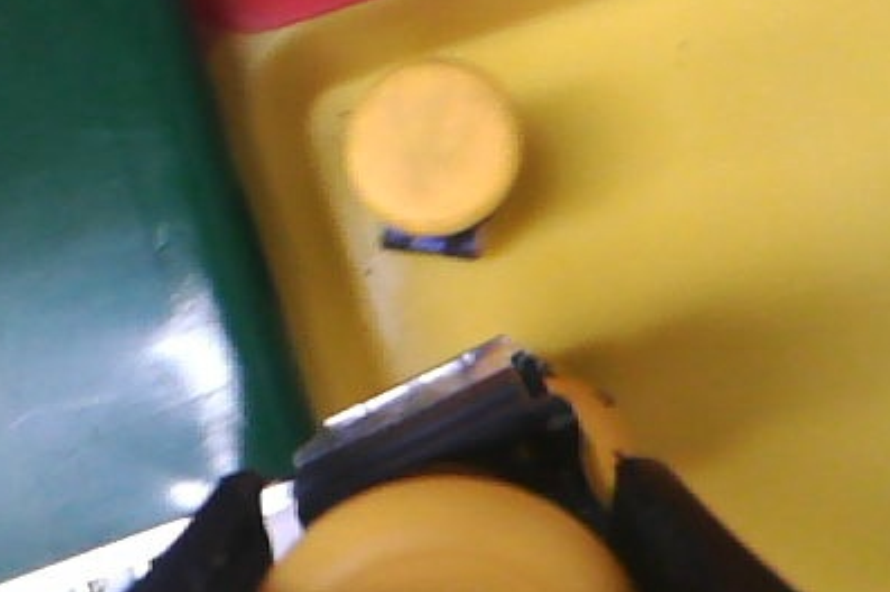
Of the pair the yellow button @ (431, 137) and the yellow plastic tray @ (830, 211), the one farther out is the yellow plastic tray.
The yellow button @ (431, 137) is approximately 4 centimeters in width.
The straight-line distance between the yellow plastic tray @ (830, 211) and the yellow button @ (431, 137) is 13 centimeters.
